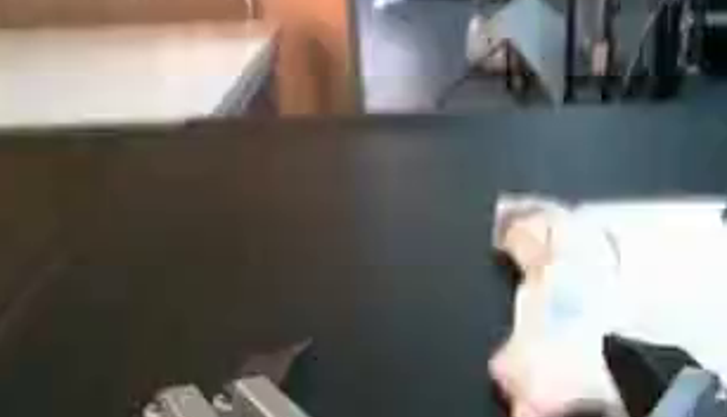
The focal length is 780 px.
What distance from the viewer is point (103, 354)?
1.411ft

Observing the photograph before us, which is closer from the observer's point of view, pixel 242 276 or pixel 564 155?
pixel 242 276

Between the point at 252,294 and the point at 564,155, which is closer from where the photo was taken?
the point at 252,294

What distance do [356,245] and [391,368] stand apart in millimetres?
142

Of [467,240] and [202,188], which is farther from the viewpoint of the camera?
[202,188]

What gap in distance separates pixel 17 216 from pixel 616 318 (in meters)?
0.45

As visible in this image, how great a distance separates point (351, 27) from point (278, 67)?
0.23 m

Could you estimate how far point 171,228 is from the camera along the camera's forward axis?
0.57 meters

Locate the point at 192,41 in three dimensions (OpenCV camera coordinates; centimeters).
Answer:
(-25.6, -25.4, 119.9)

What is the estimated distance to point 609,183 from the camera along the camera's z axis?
0.59 meters

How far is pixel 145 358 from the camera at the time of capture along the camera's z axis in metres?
0.42

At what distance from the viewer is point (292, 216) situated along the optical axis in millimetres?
574

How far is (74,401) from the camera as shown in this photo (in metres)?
0.39

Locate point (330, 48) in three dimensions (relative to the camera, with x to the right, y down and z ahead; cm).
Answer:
(-5.1, -25.5, 124.6)

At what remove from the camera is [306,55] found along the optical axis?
51.65 inches

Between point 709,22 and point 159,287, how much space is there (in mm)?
4435

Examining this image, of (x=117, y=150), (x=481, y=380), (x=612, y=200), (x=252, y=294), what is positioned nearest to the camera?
(x=481, y=380)

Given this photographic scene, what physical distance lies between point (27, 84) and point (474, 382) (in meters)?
0.82

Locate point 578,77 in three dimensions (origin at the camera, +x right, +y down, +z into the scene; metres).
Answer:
(1.042, -0.634, 3.677)

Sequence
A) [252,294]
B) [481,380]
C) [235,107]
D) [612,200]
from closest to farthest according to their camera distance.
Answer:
[481,380]
[252,294]
[612,200]
[235,107]

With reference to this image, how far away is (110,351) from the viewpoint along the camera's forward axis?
42.9cm

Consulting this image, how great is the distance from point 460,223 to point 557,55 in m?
3.31

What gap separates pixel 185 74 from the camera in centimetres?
100.0
